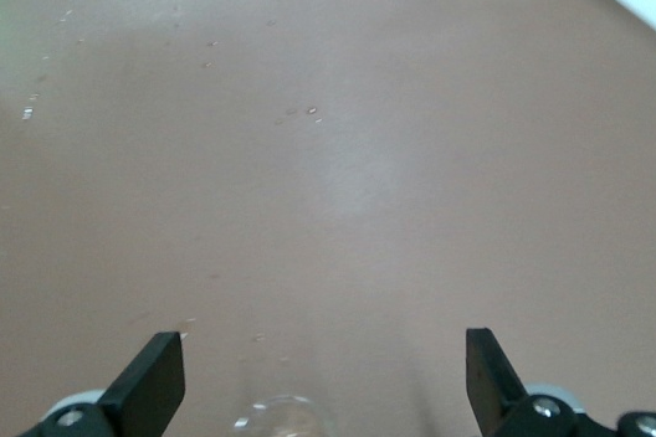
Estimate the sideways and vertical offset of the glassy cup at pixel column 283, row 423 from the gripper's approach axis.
3.0 centimetres to the left, 9.7 centimetres down

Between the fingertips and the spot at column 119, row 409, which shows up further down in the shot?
The spot at column 119, row 409

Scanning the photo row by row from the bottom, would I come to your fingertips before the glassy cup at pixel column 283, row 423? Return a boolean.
False

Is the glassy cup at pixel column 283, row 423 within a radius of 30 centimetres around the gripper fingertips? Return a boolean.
True

